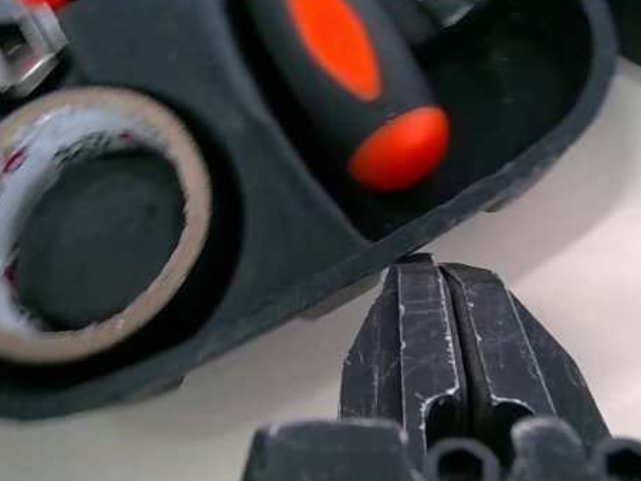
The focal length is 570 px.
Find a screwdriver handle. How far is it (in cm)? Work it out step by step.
Pixel: (338, 48)
Edge pixels: (282, 71), (383, 10)
Size in the image = √((383 - 282)² + (71 - 10)²) = 118 px
Actual size ≈ 2.5 cm
Depth = focal length × actual size / size in the image = 570 × 2.5 / 118 = 12.1 cm
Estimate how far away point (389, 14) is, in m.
0.127
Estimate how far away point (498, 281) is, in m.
0.087
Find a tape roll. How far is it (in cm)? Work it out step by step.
Pixel: (73, 126)
Edge pixels: (82, 88), (82, 358)
Size in the image = 358 - 88 = 270 px
Actual size ≈ 5.3 cm
Depth = focal length × actual size / size in the image = 570 × 5.3 / 270 = 11.2 cm
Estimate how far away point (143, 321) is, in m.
0.100
